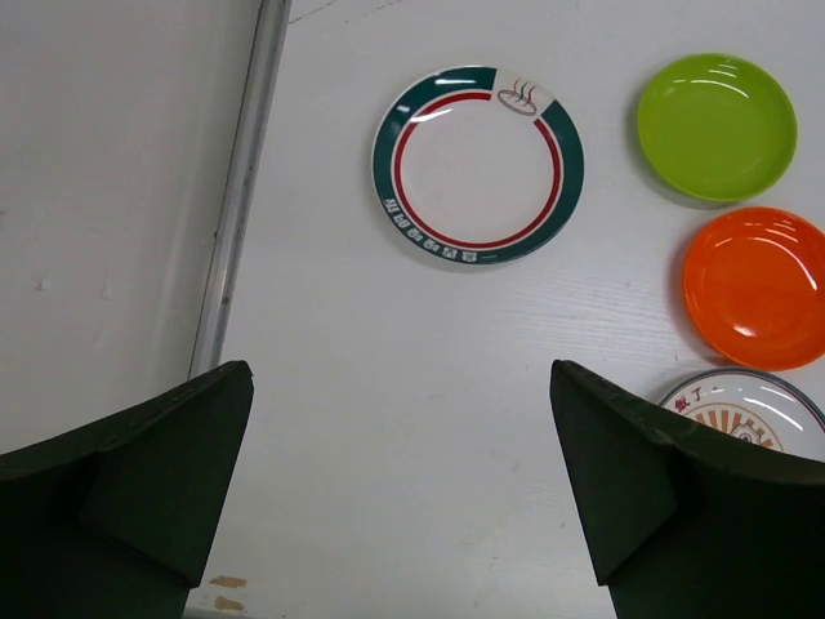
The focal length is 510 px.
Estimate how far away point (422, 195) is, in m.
0.482
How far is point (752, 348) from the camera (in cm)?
44.9
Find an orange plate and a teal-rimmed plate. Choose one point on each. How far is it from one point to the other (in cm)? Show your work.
Orange plate: pixel (754, 263), depth ~ 46.1 cm
Teal-rimmed plate: pixel (480, 155), depth ~ 48.7 cm
Gap across the image ~ 27.3 cm
Depth gap = 48.7 - 46.1 = 2.6 cm
Total distance = sqrt(gap across the image**2 + depth gap**2) = sqrt(27.3**2 + 2.6**2) = 27.4 cm
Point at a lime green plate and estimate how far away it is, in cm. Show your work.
Location: (717, 121)
Edges: (638, 128), (795, 128)
Apparent size = 795 - 638 = 157 px
Real size ~ 14.7 cm
Distance = focal length * real size / apparent size = 510 * 14.7 / 157 = 47.8 cm
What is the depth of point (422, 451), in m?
0.448
